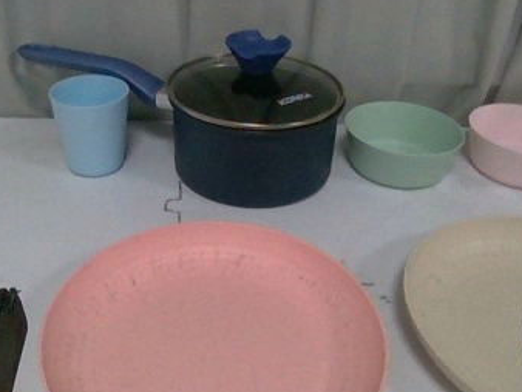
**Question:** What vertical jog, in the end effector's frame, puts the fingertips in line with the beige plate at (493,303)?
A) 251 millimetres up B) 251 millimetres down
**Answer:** B

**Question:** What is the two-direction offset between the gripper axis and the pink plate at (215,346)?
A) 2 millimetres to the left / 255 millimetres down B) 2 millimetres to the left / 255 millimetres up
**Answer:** A

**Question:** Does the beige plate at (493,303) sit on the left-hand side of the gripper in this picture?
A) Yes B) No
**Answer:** B

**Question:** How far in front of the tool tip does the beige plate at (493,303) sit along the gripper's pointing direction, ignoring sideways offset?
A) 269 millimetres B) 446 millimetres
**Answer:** A

